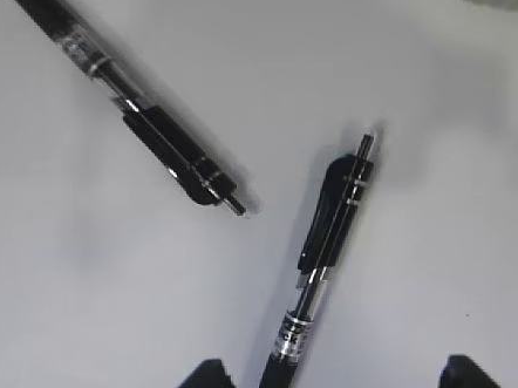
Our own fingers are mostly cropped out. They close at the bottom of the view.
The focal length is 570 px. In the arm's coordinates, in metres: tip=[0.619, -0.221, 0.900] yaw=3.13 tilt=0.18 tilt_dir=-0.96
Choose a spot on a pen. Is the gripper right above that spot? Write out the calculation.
Pen: pixel (347, 176)
Where the gripper would land: (353, 241)
Offset right in the picture ≈ -0.002 m
Offset up in the picture ≈ 0.027 m
Picture right, in the arm's axes = (cos(yaw), sin(yaw)) = (cos(3.13), sin(3.13)) = (-1.000, 0.012)
Picture up, in the arm's axes = (-sin(yaw), cos(yaw)) = (-0.012, -1.000)
Move = offset right × picture right + offset up × picture up = -0.002 × (-1.000, 0.012) + 0.027 × (-0.012, -1.000) = (0.002, -0.027) m
Target = tip + move = (0.619, -0.221) + (0.002, -0.027) = (0.621, -0.248) m
Distance to move = √(0.002² + (-0.027)²) = 0.027 m
Lined up (within 0.02 m)? 0.027 ≥ 0.02, so no
